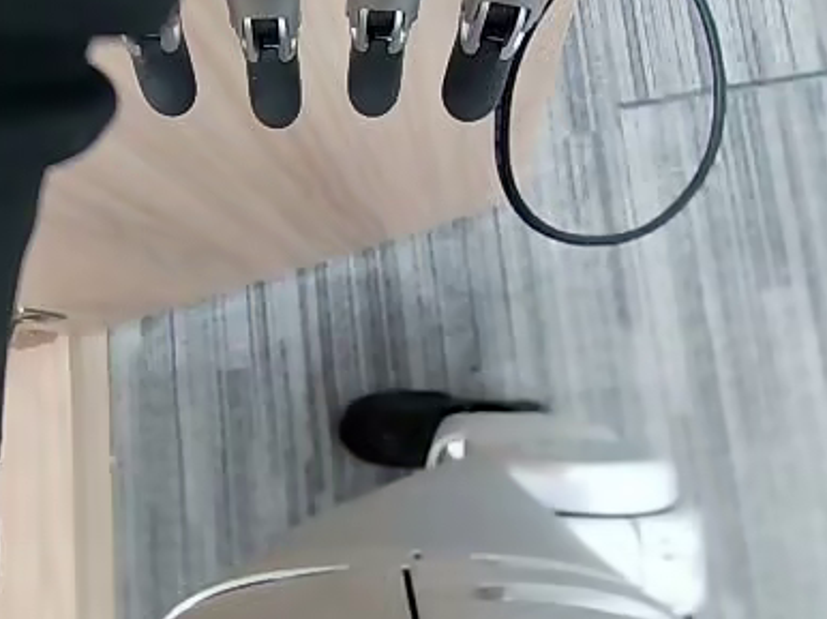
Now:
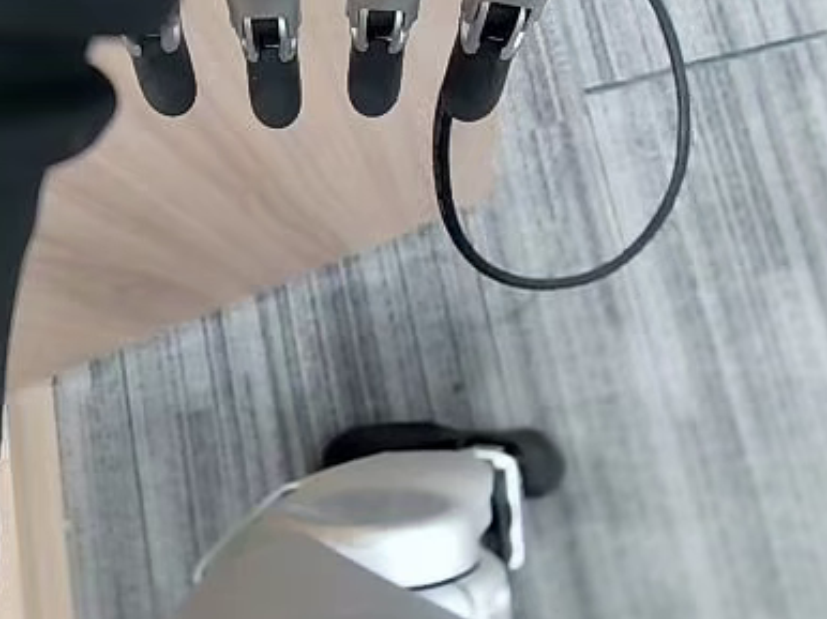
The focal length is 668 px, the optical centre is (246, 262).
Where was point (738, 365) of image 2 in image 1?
[732, 370]
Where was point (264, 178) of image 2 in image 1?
[325, 174]
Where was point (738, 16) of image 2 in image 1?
[770, 46]
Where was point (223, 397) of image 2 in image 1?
[260, 359]
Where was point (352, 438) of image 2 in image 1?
[372, 401]
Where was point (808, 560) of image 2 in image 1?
[777, 549]
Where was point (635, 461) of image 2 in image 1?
[628, 448]
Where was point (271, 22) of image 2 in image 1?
on the gripper
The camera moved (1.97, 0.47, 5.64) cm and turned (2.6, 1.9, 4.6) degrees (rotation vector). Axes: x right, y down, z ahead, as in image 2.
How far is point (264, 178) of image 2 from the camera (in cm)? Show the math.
Same point in image 1: (325, 174)
Lens distortion: small
Corrected for the turn = (325, 174) rotated by (-2.6, -1.9, -4.6) degrees = (296, 200)
Disparity in x = 296 - 264 = 32 px
Pixels from centre = 296 - 246 = 50 px
Depth = (focal length * move right - pixels from centre * move ahead) / disparity = (668 * 1.97 - 50 * 5.64) / 32 = (1315.96 - 282) / 32 = 1033.96 / 32 = 32.3 cm
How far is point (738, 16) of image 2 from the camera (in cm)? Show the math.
Same point in image 1: (770, 46)
Lens distortion: small
Corrected for the turn = (770, 46) rotated by (-2.6, -1.9, -4.6) degrees = (711, 45)
Disparity in y = 45 - 16 = 29 px
Pixels from centre = 45 - 262 = -217 px
Depth = (focal length * move down - pixels from centre * move ahead) / disparity = (668 * 0.47 - (-217) * 5.64) / 29 = (313.96 - (-1223.88)) / 29 = 1537.84 / 29 = 53.0 cm
